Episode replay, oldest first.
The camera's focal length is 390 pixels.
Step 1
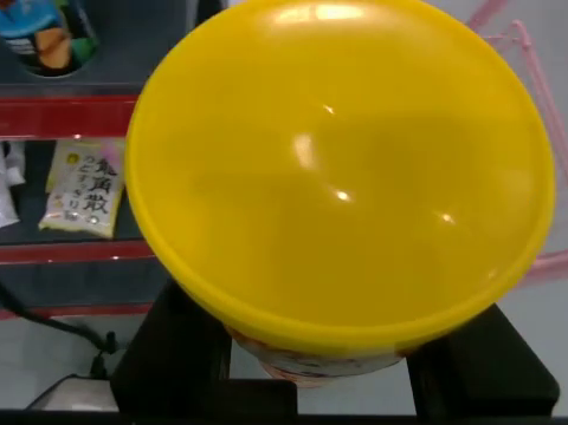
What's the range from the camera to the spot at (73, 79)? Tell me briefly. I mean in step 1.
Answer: Roughly 0.332 m from the viewpoint.
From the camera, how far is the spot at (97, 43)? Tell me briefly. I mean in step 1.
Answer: About 0.342 m from the camera.
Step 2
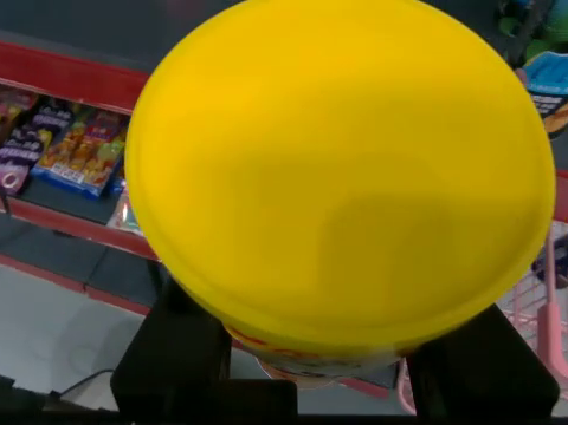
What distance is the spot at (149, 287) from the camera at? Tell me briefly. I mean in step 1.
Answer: 1.090 m, roughly.
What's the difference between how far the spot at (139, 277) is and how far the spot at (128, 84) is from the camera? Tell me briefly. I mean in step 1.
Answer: Estimated 0.760 m.
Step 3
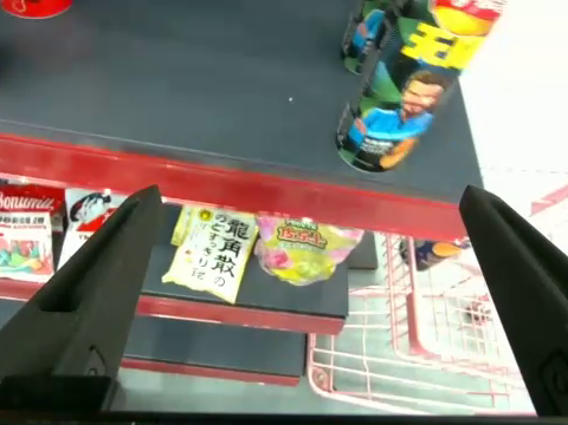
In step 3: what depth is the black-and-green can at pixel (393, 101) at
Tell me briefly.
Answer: Depth: 0.266 m.
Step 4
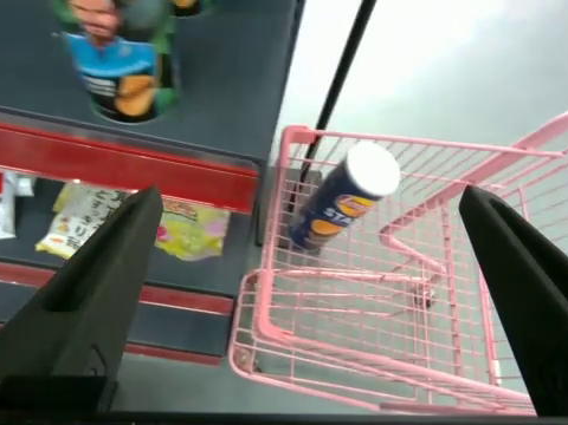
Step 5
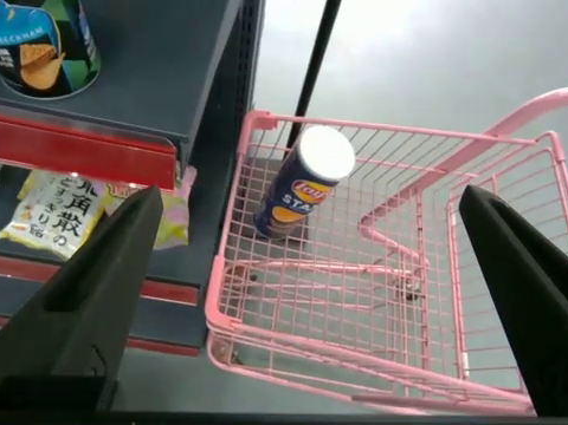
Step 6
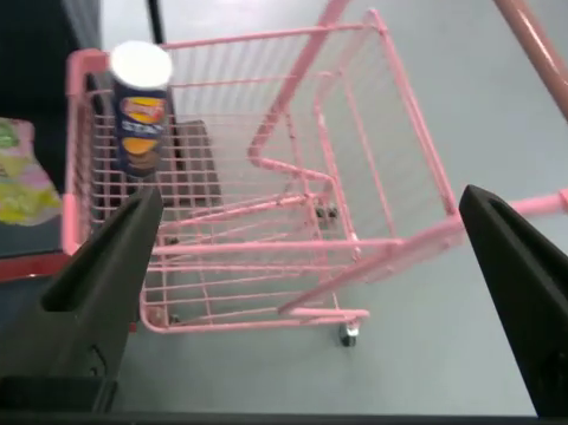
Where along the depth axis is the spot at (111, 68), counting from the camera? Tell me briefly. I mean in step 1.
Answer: 0.340 m.
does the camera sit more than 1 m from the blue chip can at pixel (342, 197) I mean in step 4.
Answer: Nope.
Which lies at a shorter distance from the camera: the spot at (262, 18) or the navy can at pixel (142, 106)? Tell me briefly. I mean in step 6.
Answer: Should be the navy can at pixel (142, 106).
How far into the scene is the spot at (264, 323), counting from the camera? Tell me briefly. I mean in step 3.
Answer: 0.724 m.
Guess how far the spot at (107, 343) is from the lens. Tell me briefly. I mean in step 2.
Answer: Looks like 1.120 m.
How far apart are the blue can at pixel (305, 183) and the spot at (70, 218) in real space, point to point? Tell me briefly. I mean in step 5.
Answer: They're about 0.420 m apart.
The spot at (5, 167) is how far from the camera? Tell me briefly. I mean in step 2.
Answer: Its depth is about 0.789 m.
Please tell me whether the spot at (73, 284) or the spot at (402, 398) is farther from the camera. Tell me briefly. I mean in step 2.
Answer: The spot at (73, 284) lies farther out.
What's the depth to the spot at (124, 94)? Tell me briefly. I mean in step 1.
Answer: I'd say 0.337 m.
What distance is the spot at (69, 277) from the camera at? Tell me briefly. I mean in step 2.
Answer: Approximately 1.120 m.
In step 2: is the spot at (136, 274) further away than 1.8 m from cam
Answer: Nope.
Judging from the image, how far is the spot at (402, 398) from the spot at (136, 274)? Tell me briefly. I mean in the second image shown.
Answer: That's roughly 0.778 m.
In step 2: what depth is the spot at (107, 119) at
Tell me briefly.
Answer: Approximately 0.822 m.
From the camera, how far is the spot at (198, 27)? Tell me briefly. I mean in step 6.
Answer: 1.573 m, roughly.
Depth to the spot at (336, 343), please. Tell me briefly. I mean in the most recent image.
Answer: Roughly 1.189 m from the viewpoint.
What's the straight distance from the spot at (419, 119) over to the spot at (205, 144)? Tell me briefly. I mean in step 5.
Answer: I'd say 1.168 m.
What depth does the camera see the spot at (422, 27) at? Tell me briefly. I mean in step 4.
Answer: The camera is 1.913 m from the spot at (422, 27).
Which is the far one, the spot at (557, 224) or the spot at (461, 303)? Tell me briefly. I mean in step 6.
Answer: Farther: the spot at (557, 224)
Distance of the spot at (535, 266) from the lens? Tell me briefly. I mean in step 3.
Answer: 0.091 m or so.
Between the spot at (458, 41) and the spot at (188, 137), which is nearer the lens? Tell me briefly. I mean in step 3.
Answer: Closer: the spot at (458, 41)
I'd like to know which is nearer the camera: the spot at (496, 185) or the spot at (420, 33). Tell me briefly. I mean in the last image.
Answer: The spot at (496, 185) is closer.
